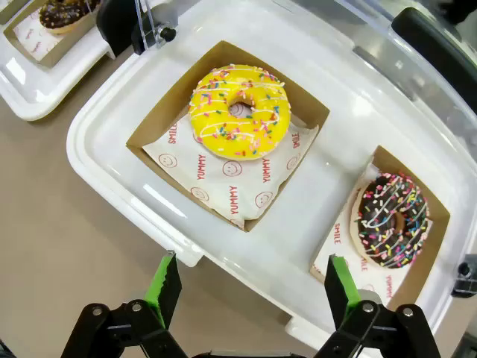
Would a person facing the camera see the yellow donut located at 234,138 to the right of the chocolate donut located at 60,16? No.
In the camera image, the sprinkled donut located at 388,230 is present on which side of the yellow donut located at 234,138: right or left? Right.
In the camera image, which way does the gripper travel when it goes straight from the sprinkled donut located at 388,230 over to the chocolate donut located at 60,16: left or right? Left.
